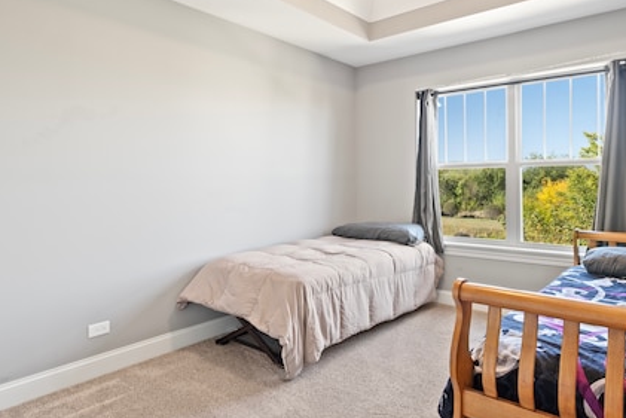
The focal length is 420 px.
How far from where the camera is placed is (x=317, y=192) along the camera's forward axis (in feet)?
13.4

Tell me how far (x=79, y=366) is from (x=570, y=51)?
3936 mm

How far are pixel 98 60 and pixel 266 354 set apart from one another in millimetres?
2120

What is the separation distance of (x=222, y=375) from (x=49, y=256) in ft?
3.90

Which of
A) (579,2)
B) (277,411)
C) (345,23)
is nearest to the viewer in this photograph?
(277,411)

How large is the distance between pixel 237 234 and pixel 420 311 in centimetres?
170

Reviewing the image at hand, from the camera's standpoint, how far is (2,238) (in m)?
2.34

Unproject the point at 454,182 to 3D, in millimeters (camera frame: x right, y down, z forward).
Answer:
(1360, -264, 3964)

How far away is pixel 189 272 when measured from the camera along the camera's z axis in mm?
3136

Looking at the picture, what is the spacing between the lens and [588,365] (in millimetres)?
1342

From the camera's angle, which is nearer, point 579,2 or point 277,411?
point 277,411

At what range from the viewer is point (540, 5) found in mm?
2724

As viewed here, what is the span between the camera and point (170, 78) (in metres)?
2.94

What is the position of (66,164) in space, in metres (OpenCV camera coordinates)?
(-1.40, -0.27, 2.52)

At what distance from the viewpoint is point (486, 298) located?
4.79 feet

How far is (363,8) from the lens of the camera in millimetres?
3362

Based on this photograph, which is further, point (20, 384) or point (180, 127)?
point (180, 127)

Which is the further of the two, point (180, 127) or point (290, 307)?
point (180, 127)

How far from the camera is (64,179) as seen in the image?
2.52 m

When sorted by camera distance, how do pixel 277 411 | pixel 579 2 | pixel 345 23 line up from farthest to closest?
1. pixel 345 23
2. pixel 579 2
3. pixel 277 411

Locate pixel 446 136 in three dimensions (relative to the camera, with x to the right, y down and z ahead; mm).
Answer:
(1305, -714, 3987)

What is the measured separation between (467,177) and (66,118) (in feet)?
10.4

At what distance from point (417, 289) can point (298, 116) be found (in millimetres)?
1840
